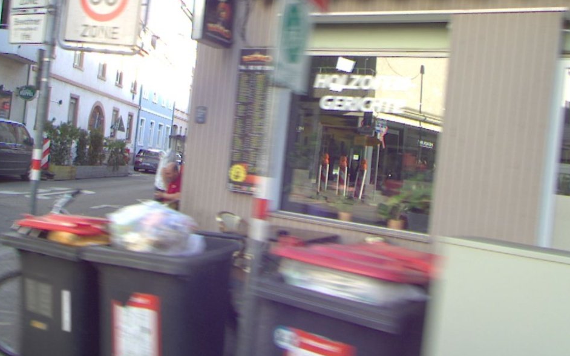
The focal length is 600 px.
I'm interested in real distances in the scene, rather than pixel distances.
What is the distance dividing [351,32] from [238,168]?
2.05 m

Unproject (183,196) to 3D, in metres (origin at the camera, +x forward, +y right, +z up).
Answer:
(7.53, -1.30, -0.22)

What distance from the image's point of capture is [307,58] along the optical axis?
9.52 feet

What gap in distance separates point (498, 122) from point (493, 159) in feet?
1.16

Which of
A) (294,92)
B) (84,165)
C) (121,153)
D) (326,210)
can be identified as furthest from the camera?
(121,153)

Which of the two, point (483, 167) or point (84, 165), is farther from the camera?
point (84, 165)

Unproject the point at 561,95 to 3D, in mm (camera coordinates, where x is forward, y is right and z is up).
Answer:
(5986, 2638, 765)

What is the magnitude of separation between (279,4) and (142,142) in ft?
147

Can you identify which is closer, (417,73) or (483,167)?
(483,167)

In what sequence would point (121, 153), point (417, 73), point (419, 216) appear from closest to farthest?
point (419, 216)
point (417, 73)
point (121, 153)

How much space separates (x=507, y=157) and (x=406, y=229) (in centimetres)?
171

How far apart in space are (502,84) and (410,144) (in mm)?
10726

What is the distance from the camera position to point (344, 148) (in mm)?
19662

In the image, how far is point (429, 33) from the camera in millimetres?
6723

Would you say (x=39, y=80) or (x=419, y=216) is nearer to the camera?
(x=419, y=216)

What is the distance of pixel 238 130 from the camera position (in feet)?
23.2

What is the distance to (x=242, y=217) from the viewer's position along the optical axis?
7117 mm

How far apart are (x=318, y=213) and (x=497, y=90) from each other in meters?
2.36

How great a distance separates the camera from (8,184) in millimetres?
17859

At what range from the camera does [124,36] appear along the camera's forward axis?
559 cm

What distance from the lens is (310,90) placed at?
9.53 feet

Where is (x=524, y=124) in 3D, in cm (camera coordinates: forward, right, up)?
(586, 225, 49)

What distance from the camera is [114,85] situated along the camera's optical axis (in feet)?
124
